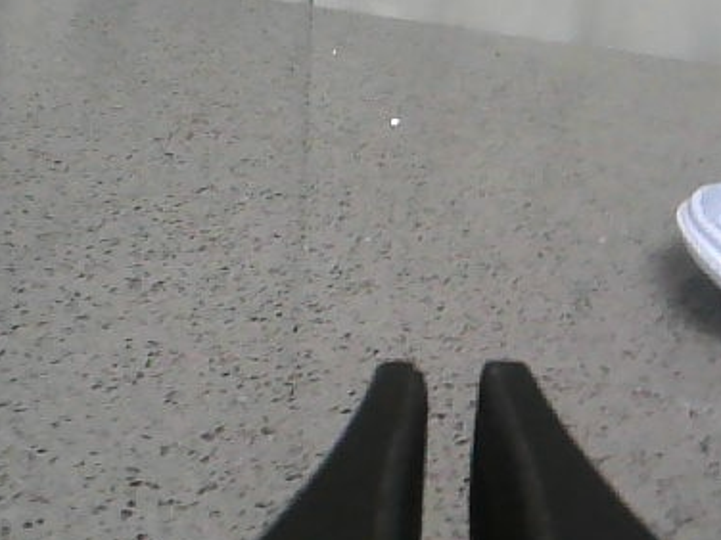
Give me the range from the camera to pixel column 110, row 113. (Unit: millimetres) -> 433 mm
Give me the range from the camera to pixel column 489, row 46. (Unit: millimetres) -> 582 mm
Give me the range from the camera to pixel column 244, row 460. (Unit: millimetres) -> 244 mm
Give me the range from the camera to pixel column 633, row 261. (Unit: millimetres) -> 351 mm
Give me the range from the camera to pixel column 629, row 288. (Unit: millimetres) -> 334 mm
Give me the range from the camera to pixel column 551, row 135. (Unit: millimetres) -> 460 mm
